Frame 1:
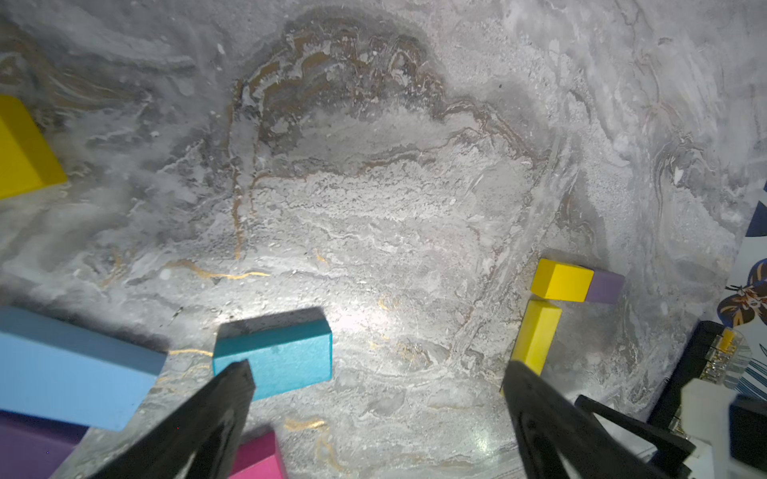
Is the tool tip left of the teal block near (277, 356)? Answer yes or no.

No.

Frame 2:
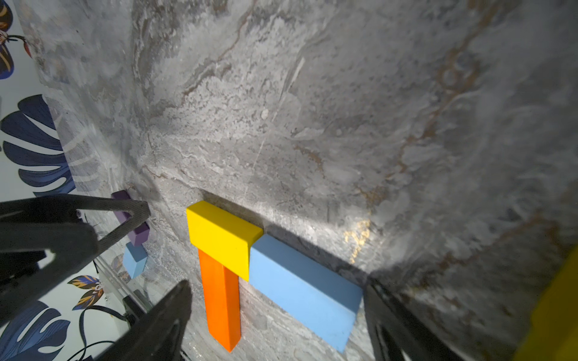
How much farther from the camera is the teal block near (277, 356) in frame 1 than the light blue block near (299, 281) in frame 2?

41 millimetres.

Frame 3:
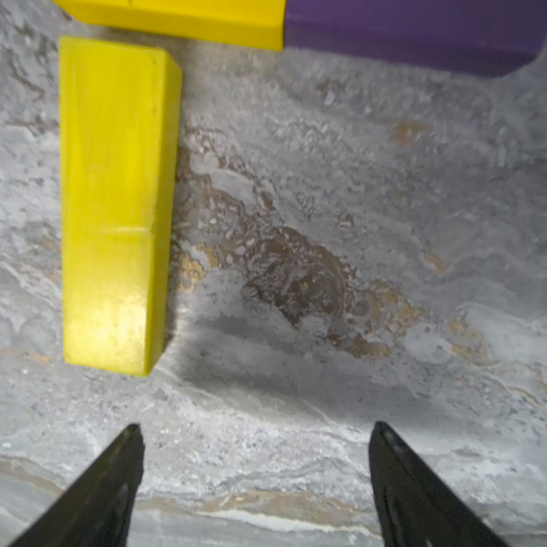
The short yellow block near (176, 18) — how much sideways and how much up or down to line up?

22 millimetres to the left / 106 millimetres up.

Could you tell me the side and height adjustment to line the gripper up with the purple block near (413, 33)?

36 millimetres to the right / 102 millimetres up.

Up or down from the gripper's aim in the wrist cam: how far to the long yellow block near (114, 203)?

64 millimetres up.

